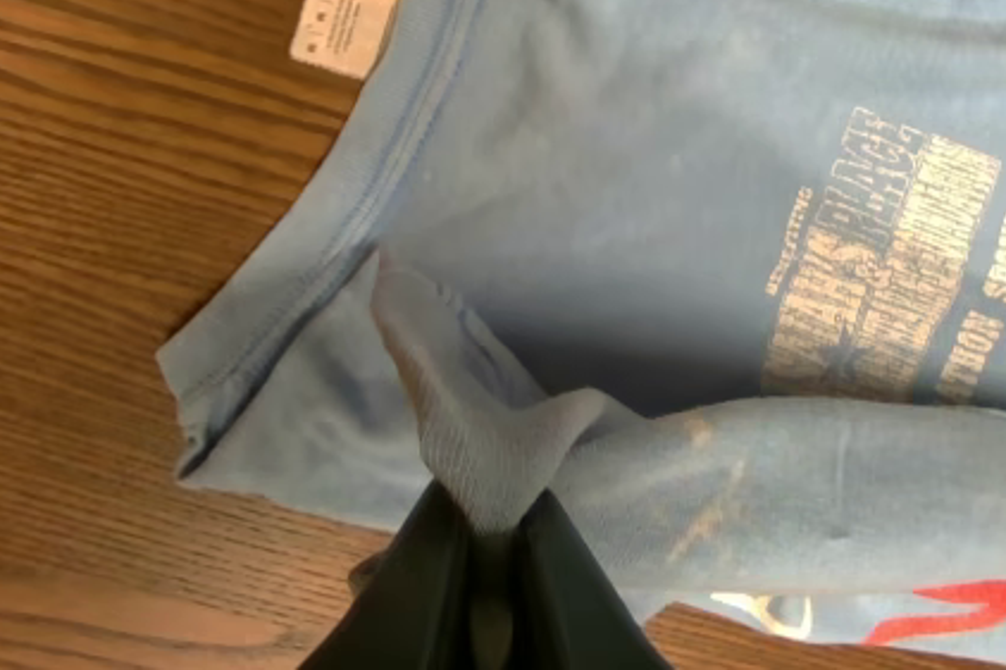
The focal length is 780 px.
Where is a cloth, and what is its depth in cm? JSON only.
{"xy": [797, 134], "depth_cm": 22.4}
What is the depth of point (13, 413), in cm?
22.3
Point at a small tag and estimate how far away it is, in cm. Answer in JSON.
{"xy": [346, 3], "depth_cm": 21.2}
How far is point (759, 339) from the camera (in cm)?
23.2
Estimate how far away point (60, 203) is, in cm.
21.5
